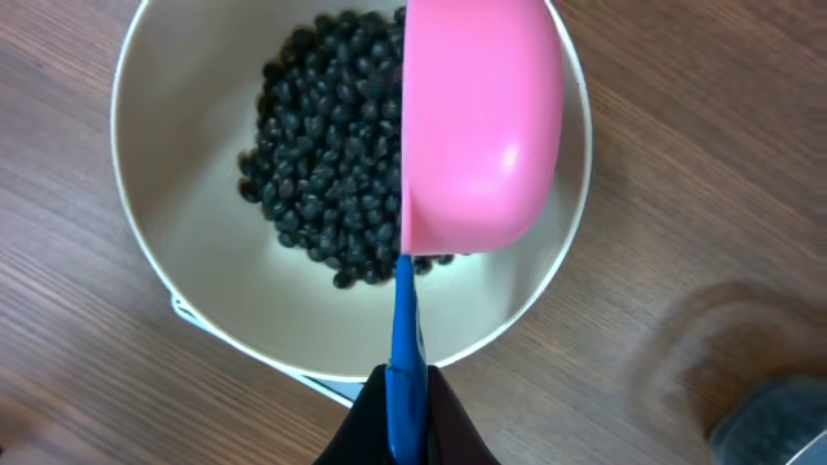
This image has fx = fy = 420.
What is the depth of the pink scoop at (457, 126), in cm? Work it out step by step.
Actual size ≈ 3.8 cm
Edges: (402, 126), (559, 128)
Apparent size = sqrt((559 - 402)^2 + (128 - 126)^2) = 157 px
Depth = focal length * actual size / apparent size = 420 * 3.8 / 157 = 10.2 cm
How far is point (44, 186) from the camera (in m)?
0.27
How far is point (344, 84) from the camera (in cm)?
18.1
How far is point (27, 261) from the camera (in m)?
0.28
